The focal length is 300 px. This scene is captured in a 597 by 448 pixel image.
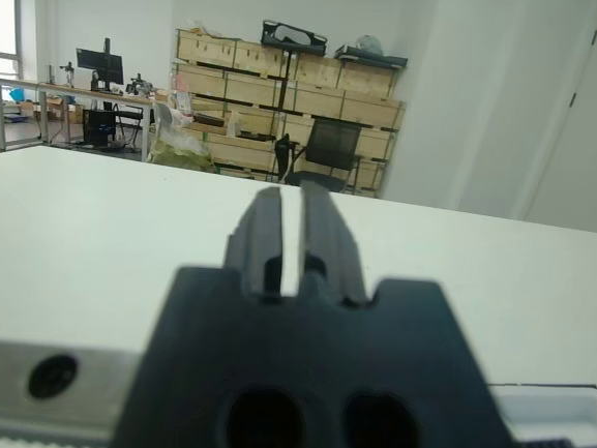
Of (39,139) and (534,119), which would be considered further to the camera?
(39,139)

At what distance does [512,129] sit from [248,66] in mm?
2139

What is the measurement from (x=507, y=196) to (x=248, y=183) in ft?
8.310

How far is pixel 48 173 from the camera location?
0.464 metres

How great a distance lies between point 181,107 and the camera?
8.204ft

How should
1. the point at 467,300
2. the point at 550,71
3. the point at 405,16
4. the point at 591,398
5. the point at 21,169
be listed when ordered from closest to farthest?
1. the point at 591,398
2. the point at 467,300
3. the point at 21,169
4. the point at 550,71
5. the point at 405,16

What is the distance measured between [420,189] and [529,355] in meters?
2.474

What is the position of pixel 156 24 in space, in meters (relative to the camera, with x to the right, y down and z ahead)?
(-1.395, -1.968, 2.901)

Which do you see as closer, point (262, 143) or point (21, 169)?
point (21, 169)

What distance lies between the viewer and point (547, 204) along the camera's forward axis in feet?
7.321

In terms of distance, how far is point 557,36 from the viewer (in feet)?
6.949

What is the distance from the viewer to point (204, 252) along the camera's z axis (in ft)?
1.069

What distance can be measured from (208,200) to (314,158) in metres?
2.026

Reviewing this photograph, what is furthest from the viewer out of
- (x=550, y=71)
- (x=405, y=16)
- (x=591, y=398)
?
(x=405, y=16)

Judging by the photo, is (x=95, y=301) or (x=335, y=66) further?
(x=335, y=66)

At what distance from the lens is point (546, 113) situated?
2.260 metres

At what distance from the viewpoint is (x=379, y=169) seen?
8.866ft

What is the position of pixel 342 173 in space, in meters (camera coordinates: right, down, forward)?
(0.356, -0.408, 2.454)

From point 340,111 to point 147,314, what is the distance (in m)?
2.663

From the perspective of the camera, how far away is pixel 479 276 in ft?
1.302

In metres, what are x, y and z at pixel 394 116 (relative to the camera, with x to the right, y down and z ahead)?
(0.821, -0.921, 2.615)

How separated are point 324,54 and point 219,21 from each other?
41.00 inches

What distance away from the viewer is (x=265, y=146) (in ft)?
8.563
